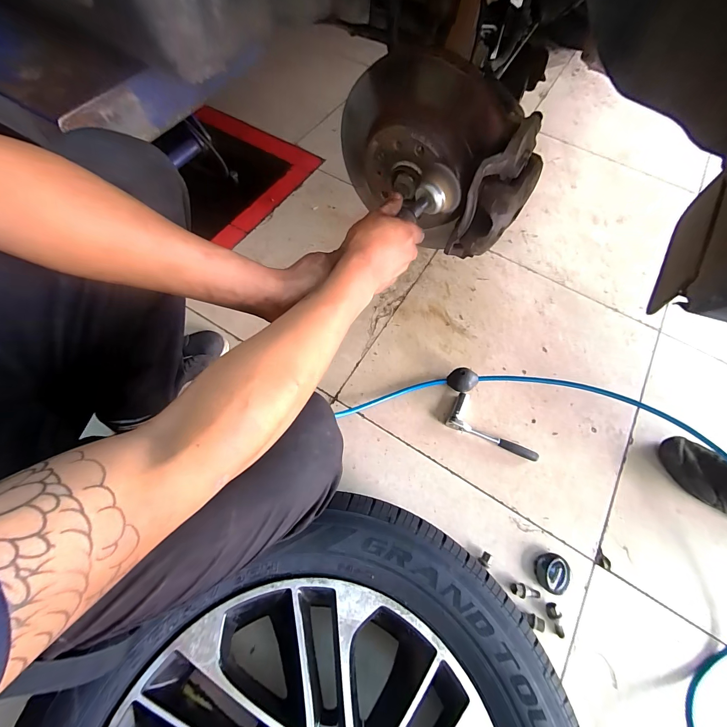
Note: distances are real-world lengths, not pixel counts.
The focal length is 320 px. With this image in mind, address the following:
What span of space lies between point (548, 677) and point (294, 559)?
324 mm

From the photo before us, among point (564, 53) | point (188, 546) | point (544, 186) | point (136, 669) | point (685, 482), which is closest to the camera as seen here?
point (188, 546)

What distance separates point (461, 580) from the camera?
41.1cm

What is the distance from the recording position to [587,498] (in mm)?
641

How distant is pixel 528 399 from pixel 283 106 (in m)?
1.327

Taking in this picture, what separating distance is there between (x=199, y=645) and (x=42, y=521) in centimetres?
33.3

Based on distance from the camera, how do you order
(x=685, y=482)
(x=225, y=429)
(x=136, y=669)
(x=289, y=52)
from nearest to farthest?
(x=225, y=429) → (x=136, y=669) → (x=685, y=482) → (x=289, y=52)

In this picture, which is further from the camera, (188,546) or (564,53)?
(564,53)

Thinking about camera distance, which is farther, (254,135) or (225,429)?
(254,135)

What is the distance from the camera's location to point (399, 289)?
836 millimetres

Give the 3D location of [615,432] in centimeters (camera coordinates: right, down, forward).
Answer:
(54.3, 14.8, 69.4)

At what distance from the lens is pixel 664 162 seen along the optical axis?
1034 mm

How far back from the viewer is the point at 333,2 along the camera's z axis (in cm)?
61.3

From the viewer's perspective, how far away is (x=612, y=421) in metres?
0.699

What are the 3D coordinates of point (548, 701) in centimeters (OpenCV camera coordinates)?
(20.5, 37.5, 35.7)

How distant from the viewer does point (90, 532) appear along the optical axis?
176 millimetres

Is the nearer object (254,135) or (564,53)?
(254,135)

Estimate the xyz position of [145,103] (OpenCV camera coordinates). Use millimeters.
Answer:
(-397, -473, 587)

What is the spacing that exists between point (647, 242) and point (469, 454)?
0.809 m

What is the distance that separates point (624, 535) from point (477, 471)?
283mm

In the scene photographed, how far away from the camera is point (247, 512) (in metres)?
0.287

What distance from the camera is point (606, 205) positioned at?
0.970 metres

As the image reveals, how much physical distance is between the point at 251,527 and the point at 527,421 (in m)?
0.620
